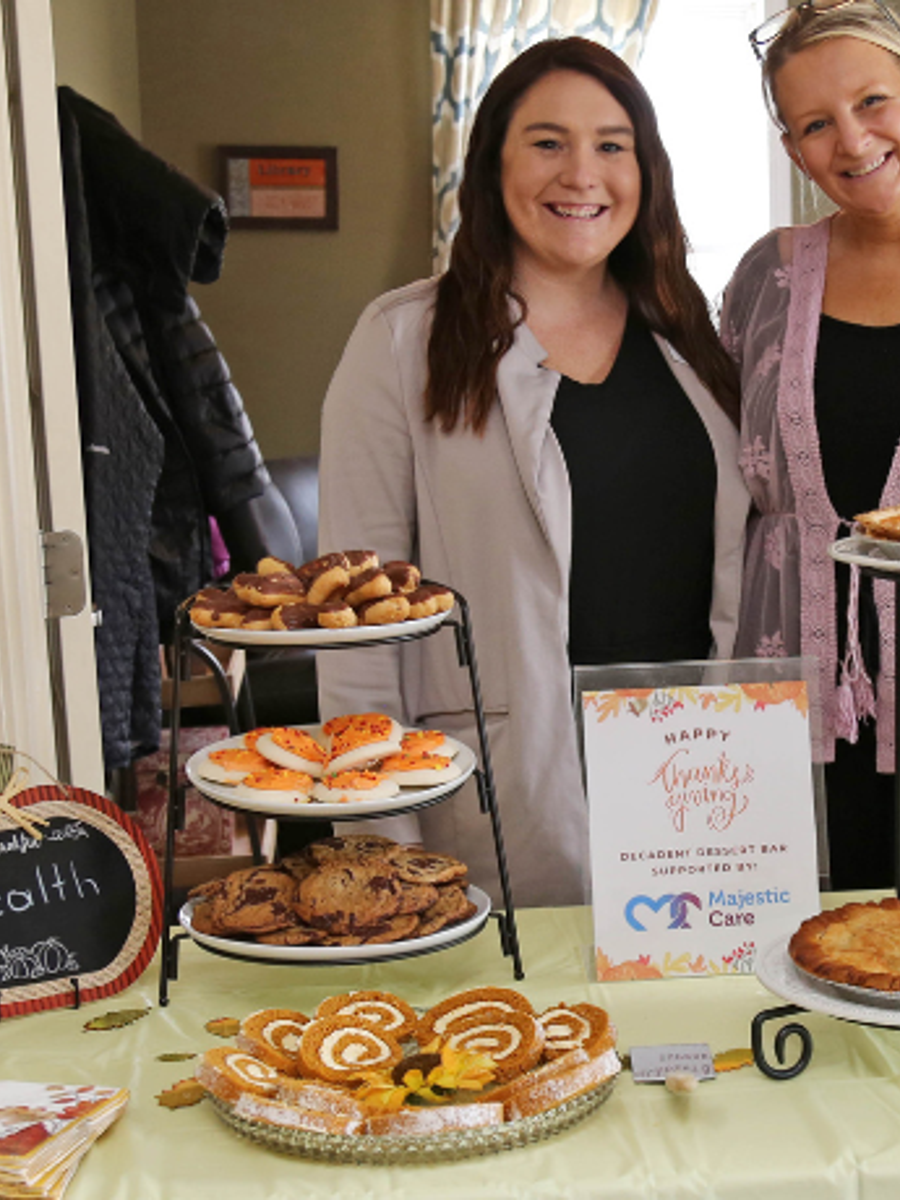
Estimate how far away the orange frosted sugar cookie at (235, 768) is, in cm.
148.8
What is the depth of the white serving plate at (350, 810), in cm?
142.3
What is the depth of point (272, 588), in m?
1.506
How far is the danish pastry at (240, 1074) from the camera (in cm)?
124.3
